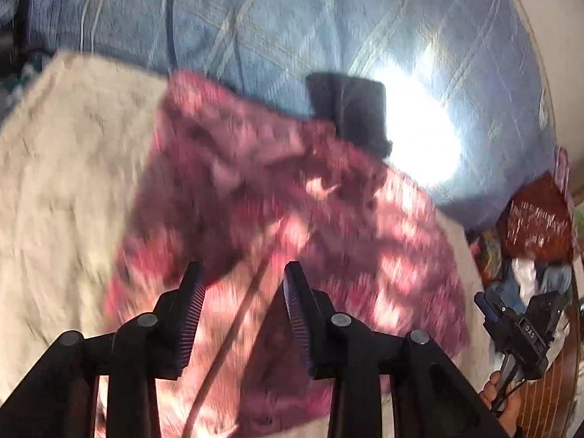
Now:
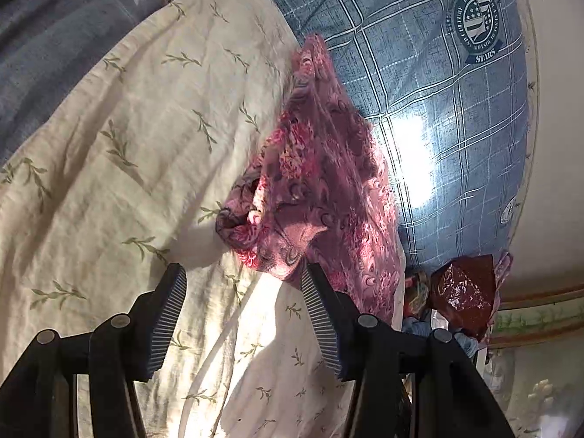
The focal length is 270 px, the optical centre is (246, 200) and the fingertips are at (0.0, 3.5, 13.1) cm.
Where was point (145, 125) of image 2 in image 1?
out of view
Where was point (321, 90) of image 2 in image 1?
[219, 139]
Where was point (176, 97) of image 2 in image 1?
[2, 312]
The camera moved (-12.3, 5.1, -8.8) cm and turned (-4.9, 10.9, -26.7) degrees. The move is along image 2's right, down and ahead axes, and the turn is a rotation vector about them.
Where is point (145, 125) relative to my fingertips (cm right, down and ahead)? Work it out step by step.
Same point in image 1: out of view, so can't triangulate
Estimated depth ≈ 14.4 cm
Right of the camera ≈ -5.9 cm
Down from the camera ≈ -4.3 cm
From the fingertips = (right, down, depth) − fingertips = (-5.9, -4.3, 14.4) − (0.0, 3.5, 13.1) = (-5.9, -7.8, 1.3) cm
Would closing now pinch that exact spot? no
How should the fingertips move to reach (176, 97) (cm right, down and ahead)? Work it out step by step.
Same point in image 1: (2, 312)
Lens distortion: too large to triangulate
Estimated depth ≈ 16.1 cm
Right of the camera ≈ -4.6 cm
Down from the camera ≈ -6.7 cm
From the fingertips = (right, down, depth) − fingertips = (-4.6, -6.7, 16.1) − (0.0, 3.5, 13.1) = (-4.6, -10.2, 3.0) cm
Would closing now pinch that exact spot? no
